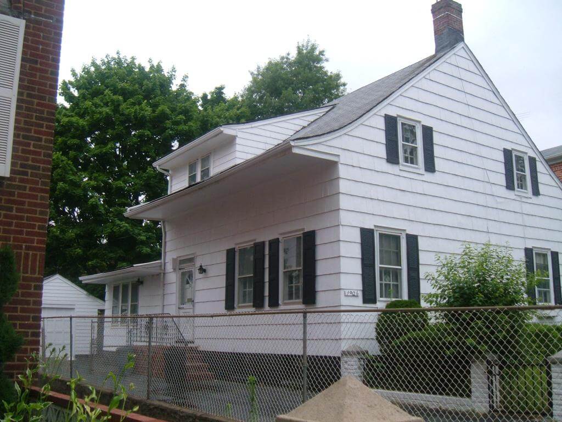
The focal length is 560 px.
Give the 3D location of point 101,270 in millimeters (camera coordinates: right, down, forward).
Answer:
(-8093, 2664, 25500)

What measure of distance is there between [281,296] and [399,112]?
4.62 metres

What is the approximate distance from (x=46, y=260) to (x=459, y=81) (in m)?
21.5

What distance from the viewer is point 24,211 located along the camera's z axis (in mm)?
5277

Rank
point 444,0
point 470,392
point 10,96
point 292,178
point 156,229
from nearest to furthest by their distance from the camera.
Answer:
point 10,96 → point 470,392 → point 292,178 → point 444,0 → point 156,229

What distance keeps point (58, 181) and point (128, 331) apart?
17.1m

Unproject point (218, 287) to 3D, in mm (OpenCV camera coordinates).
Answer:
(-1496, 1809, 13438)

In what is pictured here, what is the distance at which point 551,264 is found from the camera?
45.9 feet

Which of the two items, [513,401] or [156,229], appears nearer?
[513,401]

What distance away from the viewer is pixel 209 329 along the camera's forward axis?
12.7 metres

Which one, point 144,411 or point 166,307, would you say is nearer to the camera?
point 144,411

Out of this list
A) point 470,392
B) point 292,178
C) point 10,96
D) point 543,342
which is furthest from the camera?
point 292,178

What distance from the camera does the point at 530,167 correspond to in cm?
1455

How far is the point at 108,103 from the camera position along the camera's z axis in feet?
87.2

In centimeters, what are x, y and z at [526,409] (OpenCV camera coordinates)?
(238, 192, 547)

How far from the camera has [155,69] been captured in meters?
29.0

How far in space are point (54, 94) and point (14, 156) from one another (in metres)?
0.77

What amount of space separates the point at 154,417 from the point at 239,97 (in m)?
31.1

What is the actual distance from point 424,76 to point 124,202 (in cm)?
1653

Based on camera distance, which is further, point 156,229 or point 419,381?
point 156,229

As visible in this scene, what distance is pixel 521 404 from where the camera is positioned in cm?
548

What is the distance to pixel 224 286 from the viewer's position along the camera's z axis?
1320 centimetres

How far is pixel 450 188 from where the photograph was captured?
493 inches
